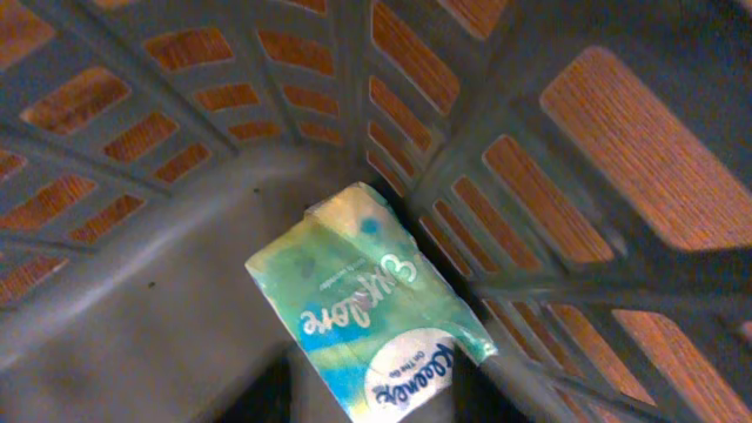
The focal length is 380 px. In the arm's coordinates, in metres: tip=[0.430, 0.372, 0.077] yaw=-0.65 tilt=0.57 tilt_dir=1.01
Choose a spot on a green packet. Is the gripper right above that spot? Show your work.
Green packet: pixel (374, 315)
Where the gripper would land: (378, 324)
Gap right in the picture ≈ -0.002 m
Gap up in the picture ≈ 0.002 m
Picture right, in the arm's axes = (cos(yaw), sin(yaw)) = (cos(-0.65), sin(-0.65)) = (0.796, -0.605)
Picture up, in the arm's axes = (-sin(yaw), cos(yaw)) = (0.605, 0.796)
Move = gap right * picture right + gap up * picture up = -0.002 * (0.796, -0.605) + 0.002 * (0.605, 0.796) = (0.000, 0.003) m
Target = tip + move = (0.430, 0.372) + (0.000, 0.003) = (0.430, 0.375) m
Length of the move = sqrt(0.000^2 + 0.003^2) = 0.003 m
Lined up (within 0.02 m)? 0.003 < 0.02, so yes
